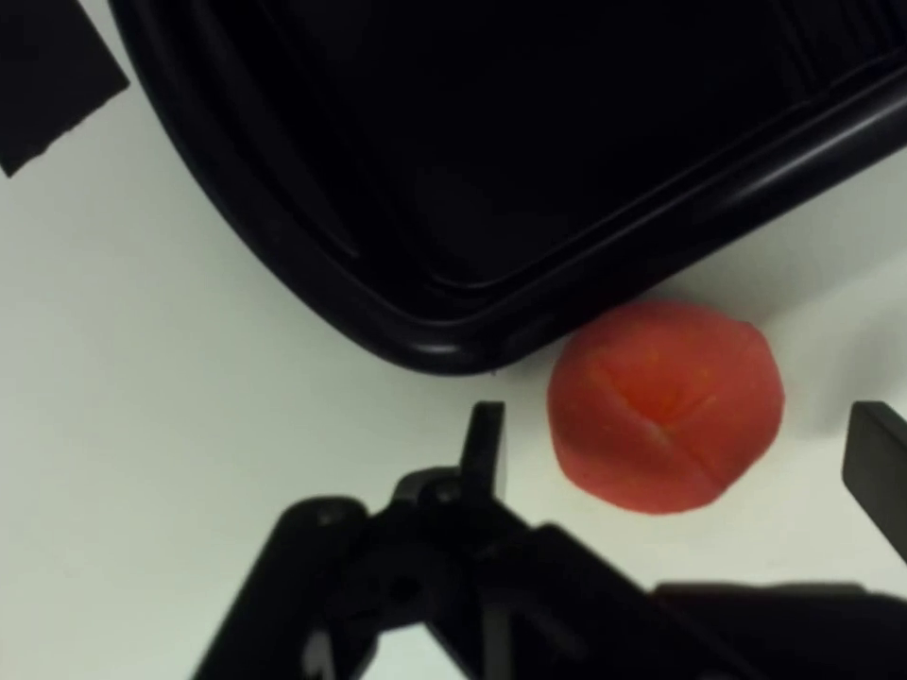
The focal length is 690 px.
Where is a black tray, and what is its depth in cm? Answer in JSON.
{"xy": [461, 341], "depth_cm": 16.2}
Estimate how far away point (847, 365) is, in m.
0.174
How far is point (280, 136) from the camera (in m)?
0.164
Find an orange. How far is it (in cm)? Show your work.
Pixel: (664, 405)
Endpoints: (548, 386), (778, 428)
Size in pixels = √((778 - 548)² + (428 - 386)²) = 234 px
True size ≈ 4.9 cm
Distance = focal length × true size / size in pixels = 690 × 4.9 / 234 = 14.4 cm
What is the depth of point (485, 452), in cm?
13.2
